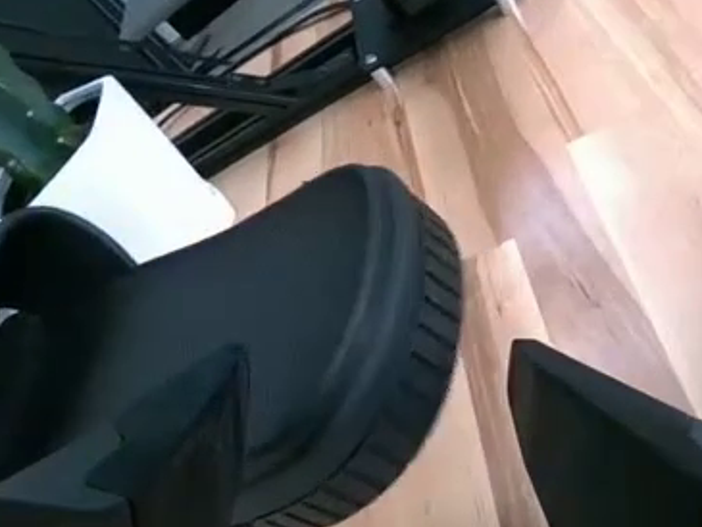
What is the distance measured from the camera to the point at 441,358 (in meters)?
0.125

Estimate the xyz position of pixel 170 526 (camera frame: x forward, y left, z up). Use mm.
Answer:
(67, 20, -28)

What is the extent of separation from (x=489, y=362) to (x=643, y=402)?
0.236m

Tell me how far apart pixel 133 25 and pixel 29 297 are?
694 mm

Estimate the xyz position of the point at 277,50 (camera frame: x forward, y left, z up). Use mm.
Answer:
(646, 77, 222)

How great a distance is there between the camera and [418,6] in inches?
18.98

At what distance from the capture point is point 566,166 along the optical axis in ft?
1.172

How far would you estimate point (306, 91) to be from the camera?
529 millimetres

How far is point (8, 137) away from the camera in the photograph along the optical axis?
406mm

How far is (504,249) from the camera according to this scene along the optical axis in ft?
1.142

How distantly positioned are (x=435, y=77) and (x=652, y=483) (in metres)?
0.439

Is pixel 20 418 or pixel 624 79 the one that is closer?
pixel 20 418

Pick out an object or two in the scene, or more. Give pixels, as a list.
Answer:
- black slide [281, 345]

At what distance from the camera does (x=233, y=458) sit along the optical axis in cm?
9.2

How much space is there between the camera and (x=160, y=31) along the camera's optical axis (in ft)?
2.636

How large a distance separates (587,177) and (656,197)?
0.041m

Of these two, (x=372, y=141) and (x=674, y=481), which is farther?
(x=372, y=141)

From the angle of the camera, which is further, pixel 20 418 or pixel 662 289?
pixel 662 289
